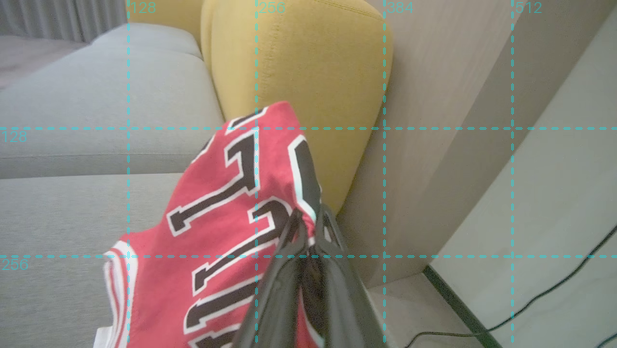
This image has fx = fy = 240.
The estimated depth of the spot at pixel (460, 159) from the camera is 47.0 cm.
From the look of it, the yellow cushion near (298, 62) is 42.7 cm from the camera.
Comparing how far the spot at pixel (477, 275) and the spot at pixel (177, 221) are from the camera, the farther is the spot at pixel (477, 275).
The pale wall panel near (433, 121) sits 44.9 cm from the camera.
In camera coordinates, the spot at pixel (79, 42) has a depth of 238.6 cm.
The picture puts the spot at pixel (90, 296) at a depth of 20.9 cm.
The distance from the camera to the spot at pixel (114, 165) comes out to 45.7 cm.
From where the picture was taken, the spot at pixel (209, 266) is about 11.0 cm away.
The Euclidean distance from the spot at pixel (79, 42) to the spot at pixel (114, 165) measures 321.0 cm.
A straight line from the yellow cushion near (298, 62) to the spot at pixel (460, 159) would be 36.3 cm long.
